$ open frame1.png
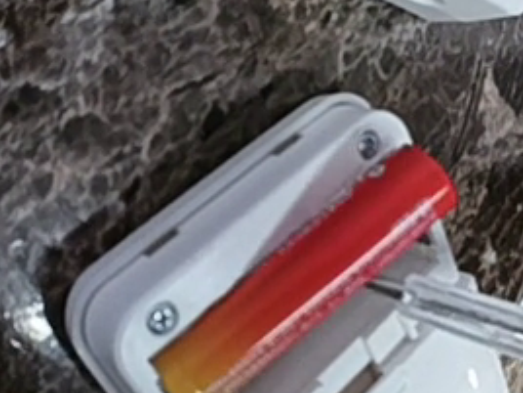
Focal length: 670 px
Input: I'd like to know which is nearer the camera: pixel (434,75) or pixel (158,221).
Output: Pixel (158,221) is nearer the lens.
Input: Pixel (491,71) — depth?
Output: Pixel (491,71) sits about 128 mm away.
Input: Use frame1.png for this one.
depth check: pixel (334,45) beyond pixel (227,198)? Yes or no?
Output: Yes
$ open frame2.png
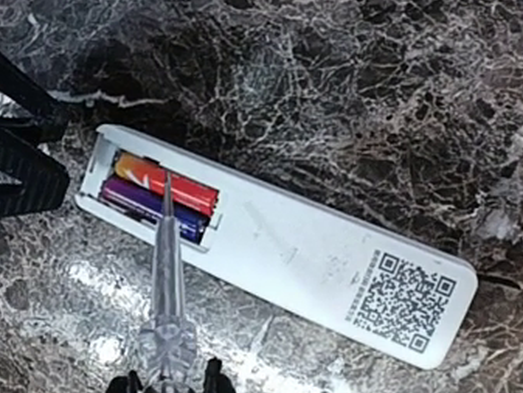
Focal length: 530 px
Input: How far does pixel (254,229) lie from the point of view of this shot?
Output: Its depth is about 178 mm.
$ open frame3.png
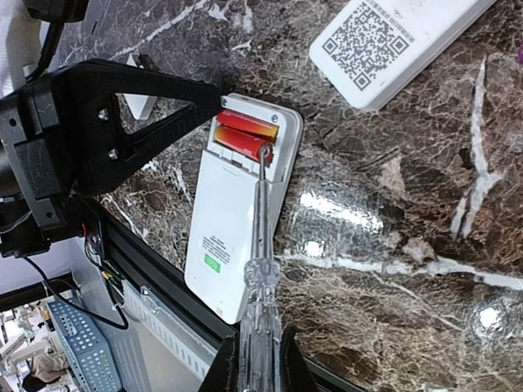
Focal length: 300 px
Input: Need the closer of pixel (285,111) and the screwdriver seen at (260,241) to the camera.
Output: The screwdriver seen at (260,241), by the look of it.
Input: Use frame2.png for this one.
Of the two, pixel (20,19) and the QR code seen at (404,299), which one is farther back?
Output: The farther one is pixel (20,19).
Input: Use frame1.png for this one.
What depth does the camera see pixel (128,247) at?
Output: The depth is 80 mm.
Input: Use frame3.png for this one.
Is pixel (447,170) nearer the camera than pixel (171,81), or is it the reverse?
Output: Pixel (447,170), it seems.
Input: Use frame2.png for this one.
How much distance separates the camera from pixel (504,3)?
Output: Estimated at 169 mm.
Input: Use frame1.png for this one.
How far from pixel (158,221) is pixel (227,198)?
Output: Roughly 9 mm.
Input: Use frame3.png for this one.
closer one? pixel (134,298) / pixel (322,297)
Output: It's pixel (322,297).
